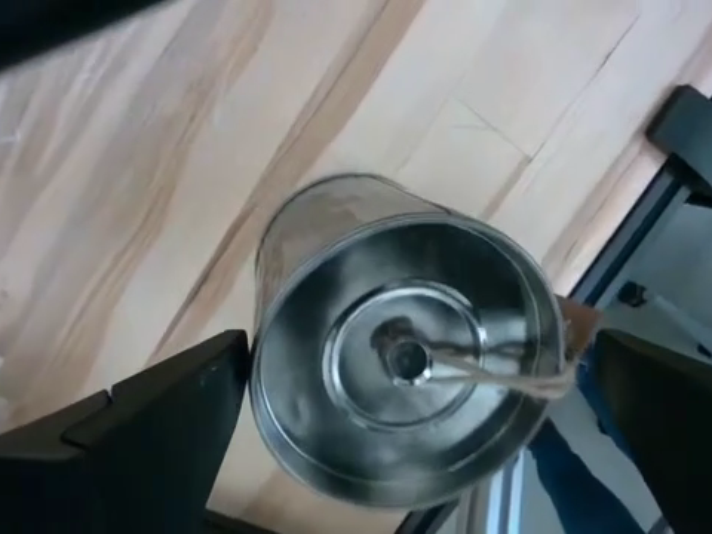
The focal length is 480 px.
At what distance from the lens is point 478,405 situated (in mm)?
125

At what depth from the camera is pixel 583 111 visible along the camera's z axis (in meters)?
0.202

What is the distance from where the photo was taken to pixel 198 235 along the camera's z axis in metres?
0.186

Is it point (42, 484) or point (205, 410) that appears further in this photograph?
point (205, 410)

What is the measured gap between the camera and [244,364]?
105 millimetres

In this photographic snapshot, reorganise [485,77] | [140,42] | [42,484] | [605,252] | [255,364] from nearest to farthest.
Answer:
[42,484] → [255,364] → [140,42] → [485,77] → [605,252]

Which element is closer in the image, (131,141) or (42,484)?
(42,484)

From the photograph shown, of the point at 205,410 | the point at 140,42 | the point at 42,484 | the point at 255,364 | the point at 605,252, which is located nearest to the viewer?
the point at 42,484

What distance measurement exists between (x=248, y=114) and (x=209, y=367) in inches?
4.60

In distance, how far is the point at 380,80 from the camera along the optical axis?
183 mm

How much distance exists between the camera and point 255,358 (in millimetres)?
109

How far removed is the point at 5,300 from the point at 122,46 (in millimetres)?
100

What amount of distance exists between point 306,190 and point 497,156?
0.082m

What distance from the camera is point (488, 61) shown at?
0.189m

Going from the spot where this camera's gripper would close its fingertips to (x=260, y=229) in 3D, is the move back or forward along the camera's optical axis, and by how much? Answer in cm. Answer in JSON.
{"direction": "forward", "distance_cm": 8.1}

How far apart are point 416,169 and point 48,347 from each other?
0.158 meters

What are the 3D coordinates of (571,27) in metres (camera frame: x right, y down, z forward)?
(0.088, -0.098, 0.191)

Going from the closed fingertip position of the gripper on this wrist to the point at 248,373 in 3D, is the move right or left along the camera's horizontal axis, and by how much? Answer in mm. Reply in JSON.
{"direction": "left", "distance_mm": 40}

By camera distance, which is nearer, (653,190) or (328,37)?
(328,37)

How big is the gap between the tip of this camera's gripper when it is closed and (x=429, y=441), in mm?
30

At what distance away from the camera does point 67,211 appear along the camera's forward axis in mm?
175

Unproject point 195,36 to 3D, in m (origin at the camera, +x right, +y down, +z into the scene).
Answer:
(-0.055, -0.079, 0.168)

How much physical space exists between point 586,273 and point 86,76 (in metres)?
0.219

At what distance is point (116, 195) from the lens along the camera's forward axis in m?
0.177

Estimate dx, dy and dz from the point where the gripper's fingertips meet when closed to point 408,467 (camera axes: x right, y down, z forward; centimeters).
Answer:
(-0.2, 3.3, 1.6)

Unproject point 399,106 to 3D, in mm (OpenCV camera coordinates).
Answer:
(17, -63, 187)

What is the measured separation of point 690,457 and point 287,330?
81 millimetres
